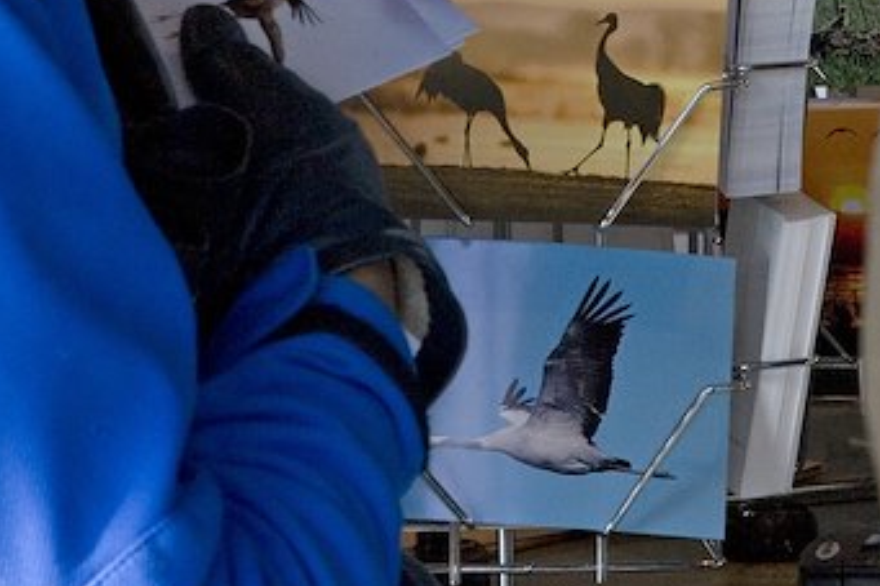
estimated 3D distance, the black glove @ 290,192 to the point at 150,303 (metres) ... 0.132
the point at 321,267 to the point at 89,181 straight line (metres) ... 0.140
measured depth of the black glove (metres) ... 1.100
further back: the point at 610,259 or the point at 321,267 ... point at 610,259
estimated depth of the point at 89,181 (metres) ... 0.959
the point at 150,303 depth value (metres) ... 0.972
